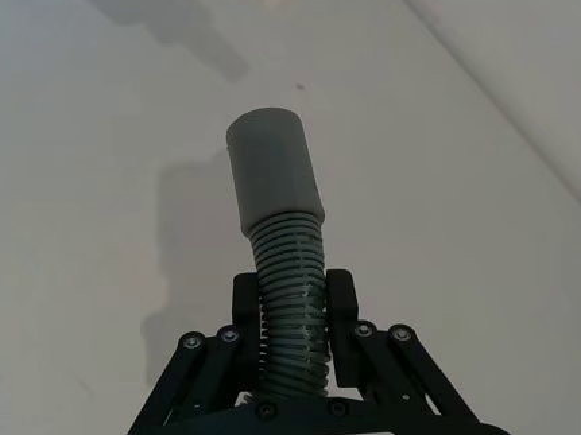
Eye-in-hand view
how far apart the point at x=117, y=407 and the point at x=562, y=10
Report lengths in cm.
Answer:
38.7
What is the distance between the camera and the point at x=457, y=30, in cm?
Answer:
42.7
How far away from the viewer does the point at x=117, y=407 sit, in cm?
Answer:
24.1
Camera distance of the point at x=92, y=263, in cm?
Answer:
26.6
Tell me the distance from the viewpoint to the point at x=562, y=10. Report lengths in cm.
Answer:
37.7
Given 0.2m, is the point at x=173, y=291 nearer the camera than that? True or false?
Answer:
False.
